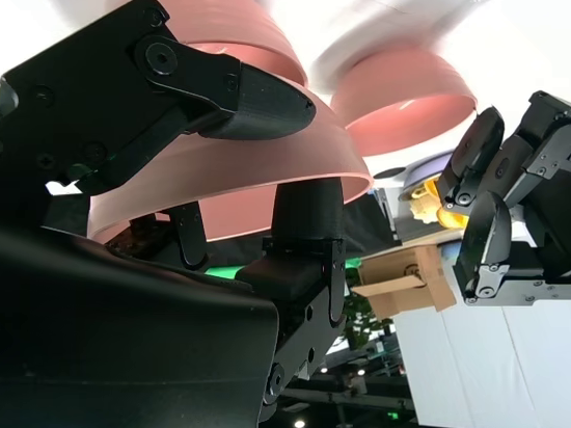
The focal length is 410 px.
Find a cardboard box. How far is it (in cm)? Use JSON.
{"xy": [404, 281], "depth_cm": 206.6}
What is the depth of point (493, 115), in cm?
21.0
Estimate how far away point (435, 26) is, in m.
0.305
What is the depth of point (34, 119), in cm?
6.8
